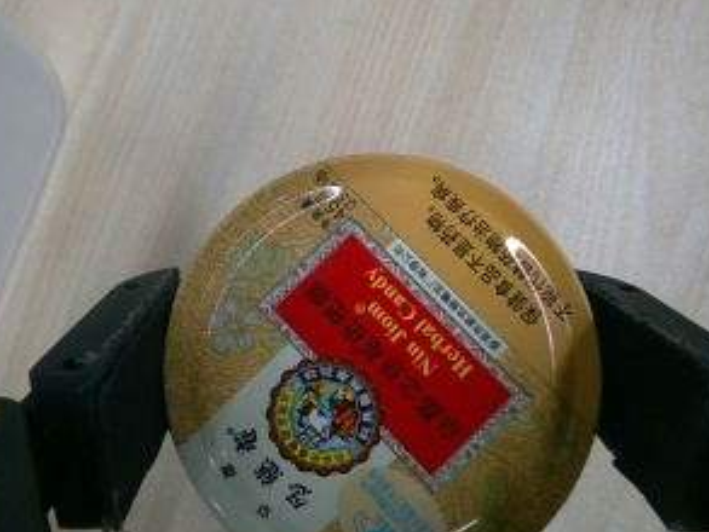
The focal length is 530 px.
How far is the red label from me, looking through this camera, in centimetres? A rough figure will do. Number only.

8

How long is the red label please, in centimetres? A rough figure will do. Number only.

3

